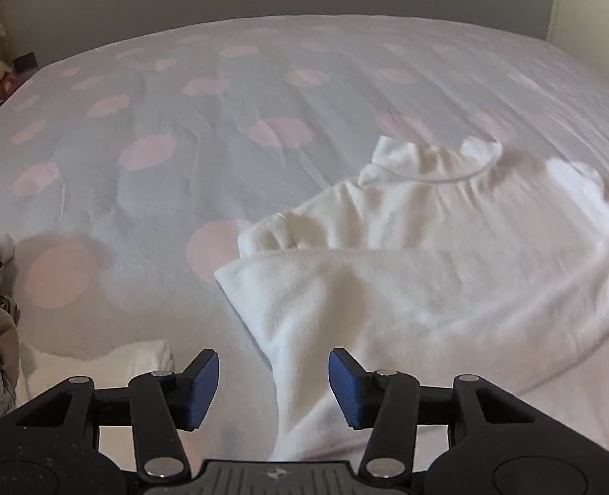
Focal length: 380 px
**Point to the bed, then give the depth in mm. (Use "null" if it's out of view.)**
column 173, row 97, 484 mm

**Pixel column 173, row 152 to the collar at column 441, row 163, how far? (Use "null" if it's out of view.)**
Roughly 275 mm.

